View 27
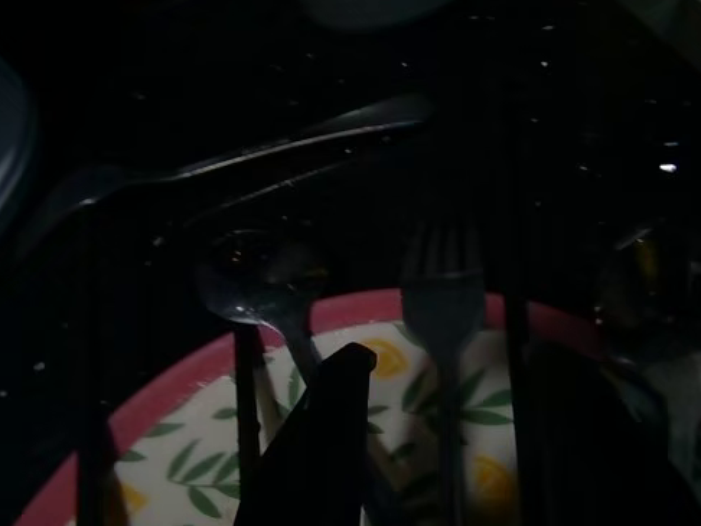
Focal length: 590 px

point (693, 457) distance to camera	0.125 m
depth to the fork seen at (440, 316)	0.164 m
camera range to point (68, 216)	0.263 m
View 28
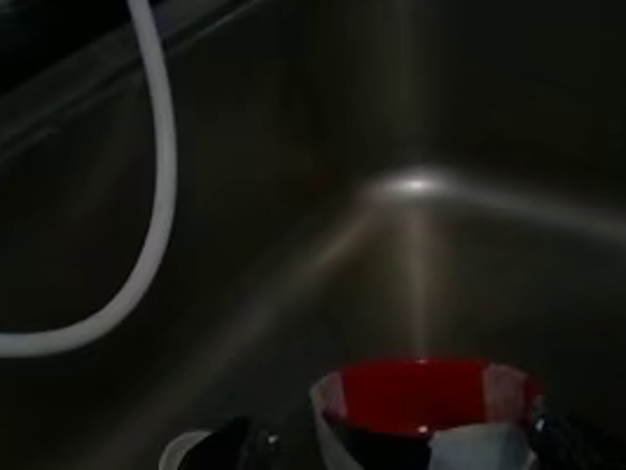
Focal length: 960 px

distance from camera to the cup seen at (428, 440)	0.428 m
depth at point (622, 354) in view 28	0.546 m
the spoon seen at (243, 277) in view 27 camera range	0.199 m
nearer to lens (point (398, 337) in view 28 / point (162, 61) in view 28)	point (162, 61) in view 28
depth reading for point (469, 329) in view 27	0.160 m
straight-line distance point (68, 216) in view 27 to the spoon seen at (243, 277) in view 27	0.110 m
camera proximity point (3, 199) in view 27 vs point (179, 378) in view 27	point (179, 378) in view 27
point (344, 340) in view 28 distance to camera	0.590 m
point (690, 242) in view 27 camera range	0.173 m
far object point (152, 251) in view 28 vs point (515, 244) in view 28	point (515, 244) in view 28
